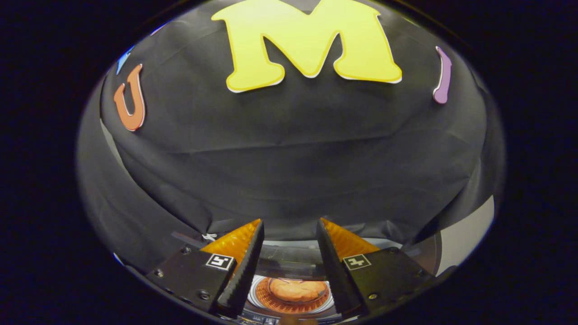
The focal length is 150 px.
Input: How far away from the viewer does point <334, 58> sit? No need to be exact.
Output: The range from the camera to point <334, 58> is 193 millimetres.
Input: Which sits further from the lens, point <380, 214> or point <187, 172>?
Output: Comparing point <380, 214> and point <187, 172>, the more distant object is point <380, 214>.
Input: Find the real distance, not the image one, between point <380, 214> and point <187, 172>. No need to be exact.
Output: The distance separating point <380, 214> and point <187, 172> is roughly 990 millimetres.
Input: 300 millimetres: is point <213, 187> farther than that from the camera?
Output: yes
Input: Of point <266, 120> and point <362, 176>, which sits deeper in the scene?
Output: Of point <266, 120> and point <362, 176>, the camera is farther from point <362, 176>.
